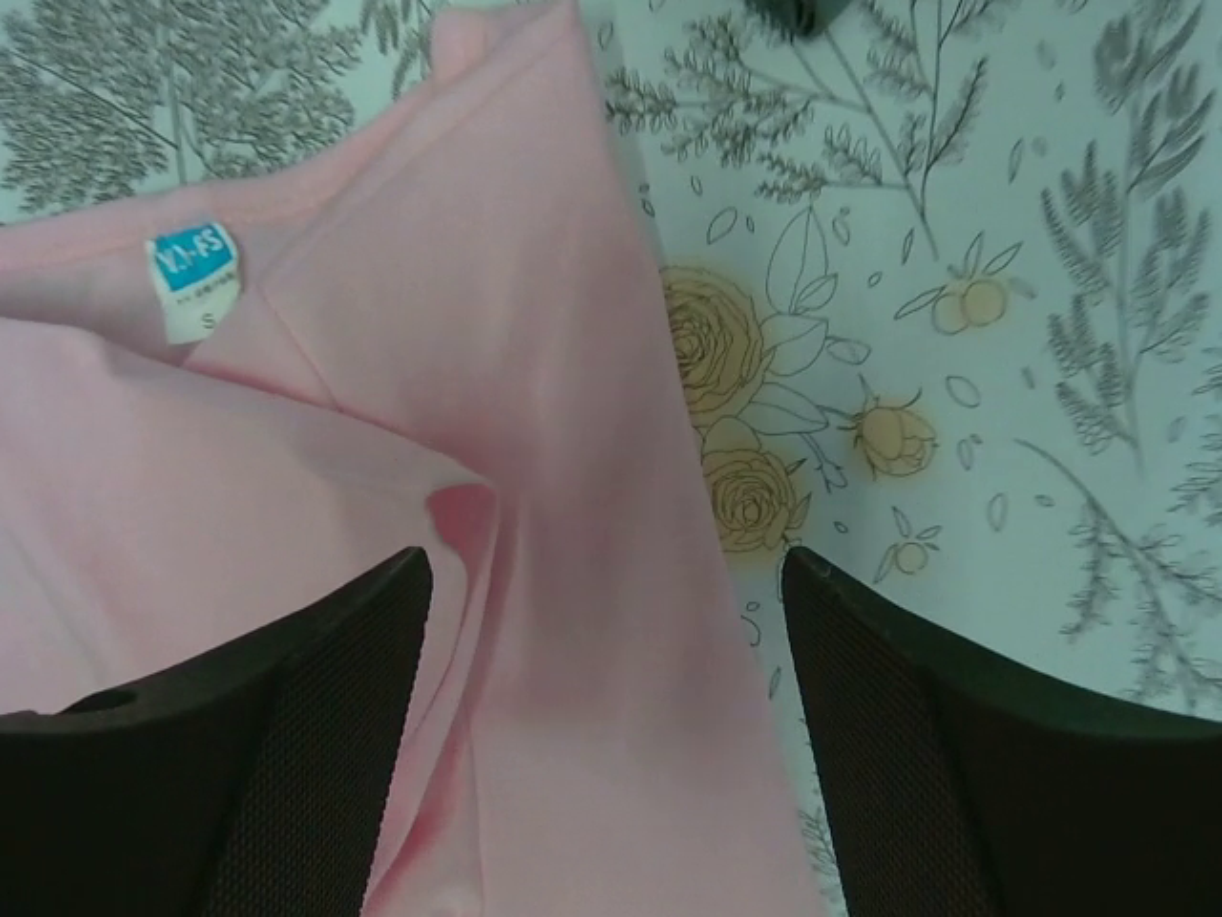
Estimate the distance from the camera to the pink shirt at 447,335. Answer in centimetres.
18.2 cm

